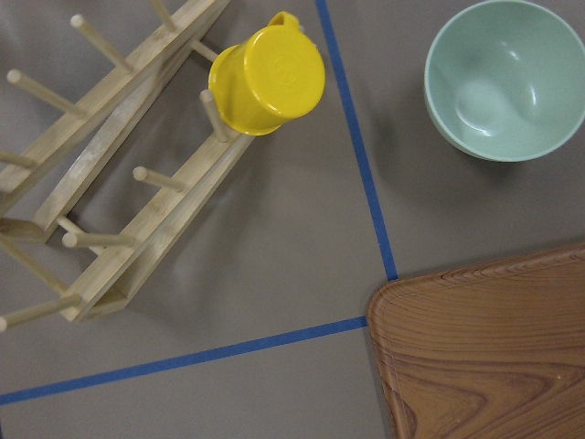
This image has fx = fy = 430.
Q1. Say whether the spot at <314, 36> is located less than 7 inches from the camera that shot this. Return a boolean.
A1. False

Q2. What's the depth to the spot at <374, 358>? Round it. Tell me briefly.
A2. Depth: 15 inches.

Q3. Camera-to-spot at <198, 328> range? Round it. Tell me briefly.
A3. 16 inches from the camera.

